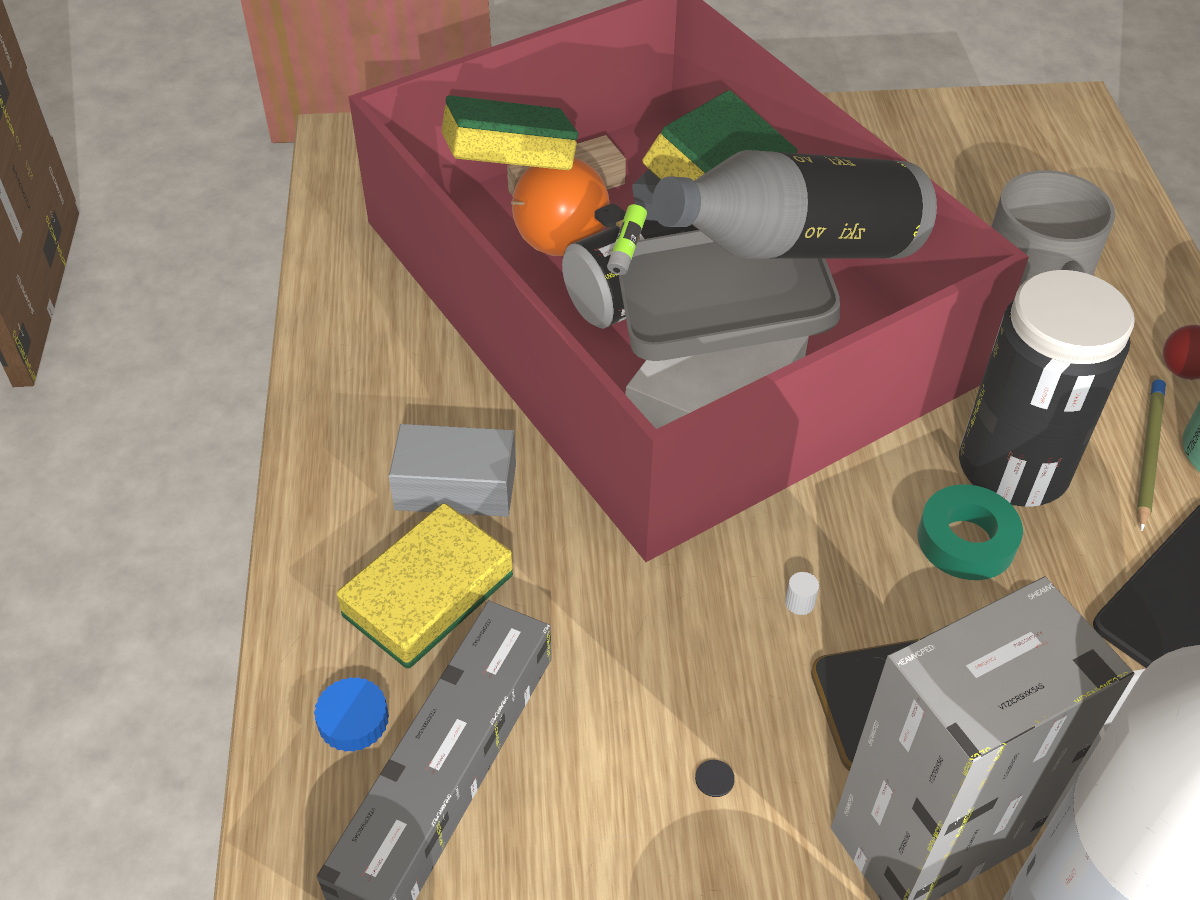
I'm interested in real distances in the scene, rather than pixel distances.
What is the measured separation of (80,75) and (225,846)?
2.09 m

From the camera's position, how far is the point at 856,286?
1.03m

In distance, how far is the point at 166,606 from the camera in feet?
5.59

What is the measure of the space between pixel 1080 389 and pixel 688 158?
302 millimetres

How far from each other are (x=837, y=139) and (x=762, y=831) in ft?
1.69

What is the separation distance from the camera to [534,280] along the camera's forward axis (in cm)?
102.9

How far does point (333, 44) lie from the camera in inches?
86.24

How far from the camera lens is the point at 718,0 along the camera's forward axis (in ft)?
8.68

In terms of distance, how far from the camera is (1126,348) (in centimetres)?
80.2

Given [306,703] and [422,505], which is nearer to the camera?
[306,703]

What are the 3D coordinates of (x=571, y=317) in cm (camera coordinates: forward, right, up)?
(100.3, -2.1, 10.0)

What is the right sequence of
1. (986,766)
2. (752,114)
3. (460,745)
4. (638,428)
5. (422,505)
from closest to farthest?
(986,766) < (460,745) < (638,428) < (422,505) < (752,114)

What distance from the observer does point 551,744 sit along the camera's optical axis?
0.78 m

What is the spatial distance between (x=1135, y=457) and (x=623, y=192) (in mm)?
450

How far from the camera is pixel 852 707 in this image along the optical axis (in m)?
0.78

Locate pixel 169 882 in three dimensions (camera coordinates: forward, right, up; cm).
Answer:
(146.8, -47.5, -47.8)

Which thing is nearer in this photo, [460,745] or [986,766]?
[986,766]
